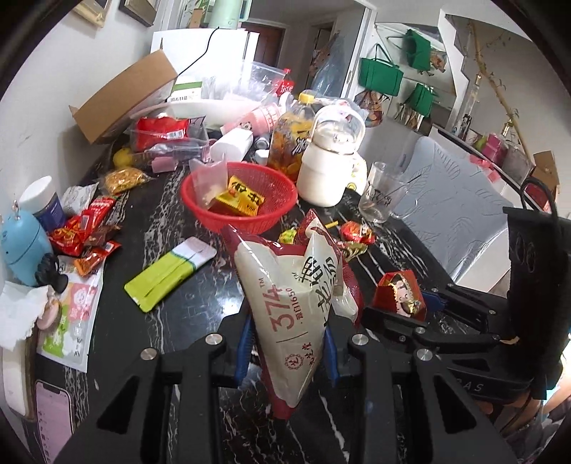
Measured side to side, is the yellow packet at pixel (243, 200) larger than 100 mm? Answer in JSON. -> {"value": false}
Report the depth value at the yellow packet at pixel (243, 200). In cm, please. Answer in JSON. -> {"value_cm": 33.7}
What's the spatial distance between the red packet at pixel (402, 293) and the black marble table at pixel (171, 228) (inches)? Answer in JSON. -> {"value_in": 12.3}
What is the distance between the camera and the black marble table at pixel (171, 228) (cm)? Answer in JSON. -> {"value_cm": 30.7}
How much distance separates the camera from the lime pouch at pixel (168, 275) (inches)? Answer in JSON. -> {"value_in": 9.3}
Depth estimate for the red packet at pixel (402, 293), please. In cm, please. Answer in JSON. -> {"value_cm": 14.0}
